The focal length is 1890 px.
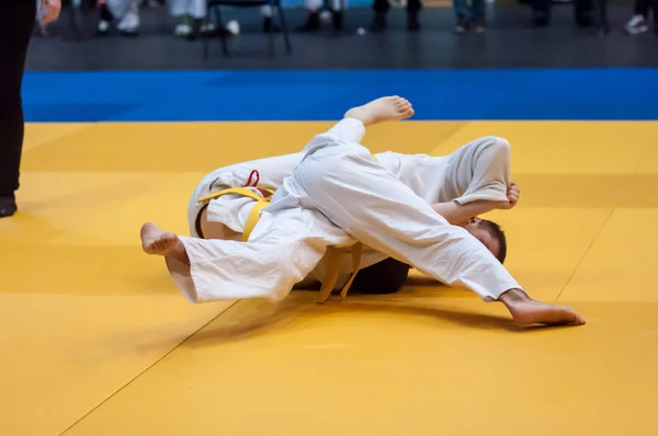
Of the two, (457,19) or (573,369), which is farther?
(457,19)

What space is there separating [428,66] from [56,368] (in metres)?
15.5

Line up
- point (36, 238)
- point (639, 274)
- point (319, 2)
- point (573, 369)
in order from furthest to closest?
1. point (319, 2)
2. point (36, 238)
3. point (639, 274)
4. point (573, 369)

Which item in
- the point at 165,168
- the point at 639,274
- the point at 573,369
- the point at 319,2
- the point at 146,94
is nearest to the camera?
the point at 573,369

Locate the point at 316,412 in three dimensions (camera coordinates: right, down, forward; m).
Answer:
(-0.04, 0.59, 5.72)

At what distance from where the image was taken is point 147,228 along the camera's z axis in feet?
22.1

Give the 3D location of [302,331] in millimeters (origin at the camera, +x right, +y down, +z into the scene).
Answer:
(-100, 423, 7054)

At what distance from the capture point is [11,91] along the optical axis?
10.4m

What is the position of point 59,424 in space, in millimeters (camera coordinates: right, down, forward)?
(-808, 620, 5684)

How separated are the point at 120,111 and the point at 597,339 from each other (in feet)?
36.6

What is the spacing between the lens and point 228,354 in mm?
6660

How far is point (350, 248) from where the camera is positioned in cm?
766

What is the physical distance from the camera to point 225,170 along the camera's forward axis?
840cm

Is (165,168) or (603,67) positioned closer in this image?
(165,168)

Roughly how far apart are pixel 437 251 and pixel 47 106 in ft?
38.4

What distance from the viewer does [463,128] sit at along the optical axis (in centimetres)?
1436

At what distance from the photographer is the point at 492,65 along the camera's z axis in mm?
21314

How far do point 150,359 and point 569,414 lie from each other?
1688 mm

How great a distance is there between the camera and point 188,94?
1907 cm

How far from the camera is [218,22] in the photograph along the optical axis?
2362 cm

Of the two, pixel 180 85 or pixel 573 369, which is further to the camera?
pixel 180 85

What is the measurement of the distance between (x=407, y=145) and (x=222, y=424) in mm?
7913

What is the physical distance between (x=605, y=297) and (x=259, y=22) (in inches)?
651
